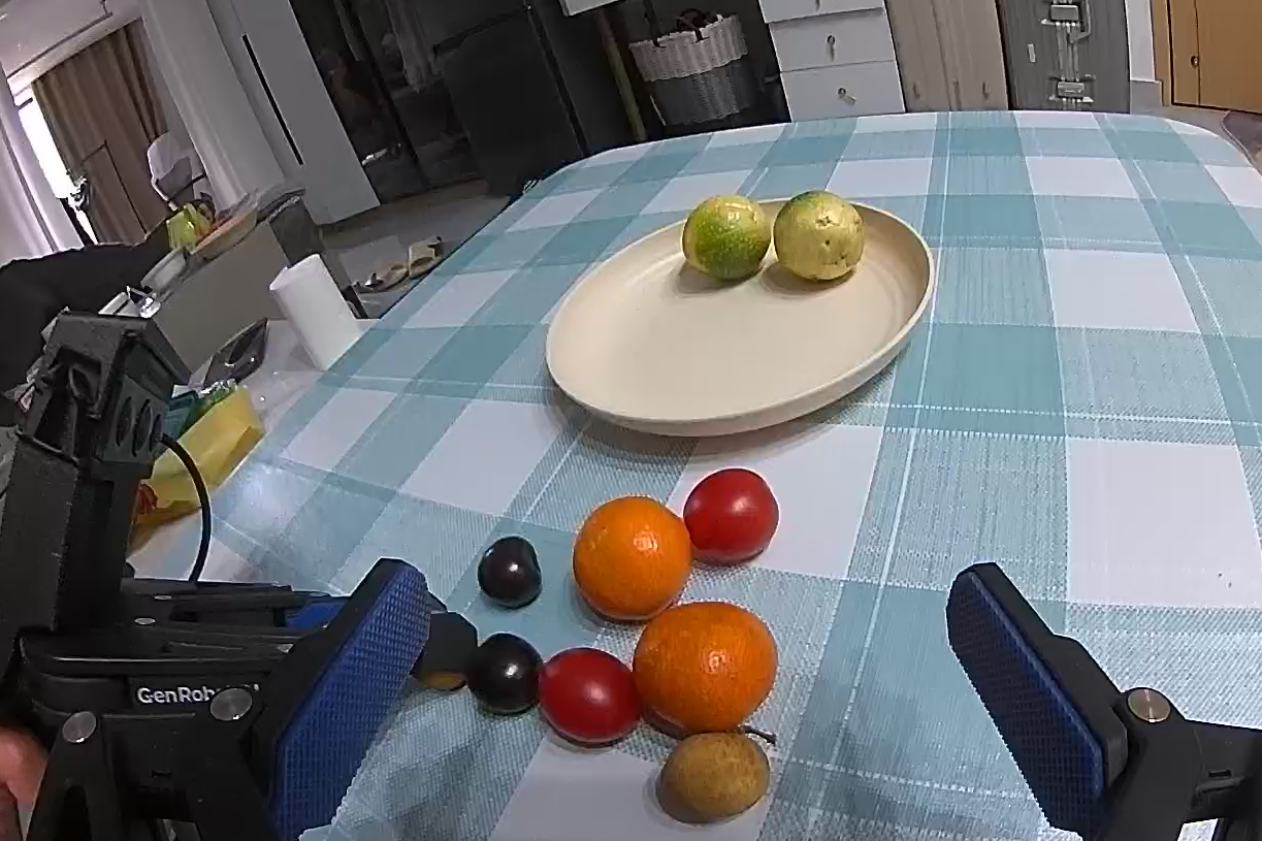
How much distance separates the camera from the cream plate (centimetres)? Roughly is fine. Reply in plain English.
33 centimetres from the camera.
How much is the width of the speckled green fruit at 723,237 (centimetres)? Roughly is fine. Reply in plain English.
Roughly 5 centimetres.
